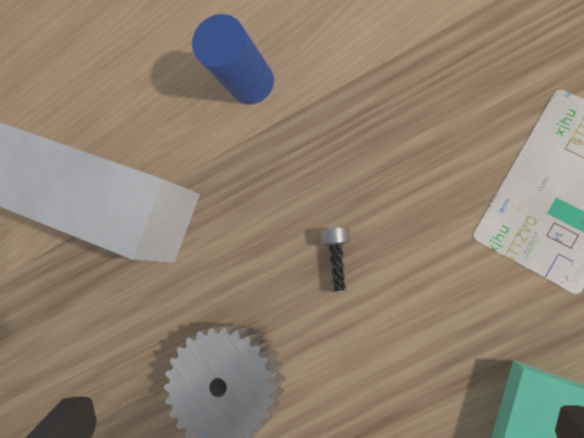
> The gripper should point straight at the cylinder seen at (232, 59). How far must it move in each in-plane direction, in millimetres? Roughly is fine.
43 millimeters to the left / 66 millimeters up.
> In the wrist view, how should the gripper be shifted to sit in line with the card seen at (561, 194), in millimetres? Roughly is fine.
114 millimeters to the right / 5 millimeters up.
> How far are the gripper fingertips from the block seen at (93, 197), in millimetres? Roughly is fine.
171 millimeters.
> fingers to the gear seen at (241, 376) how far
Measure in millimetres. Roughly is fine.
125 millimeters.
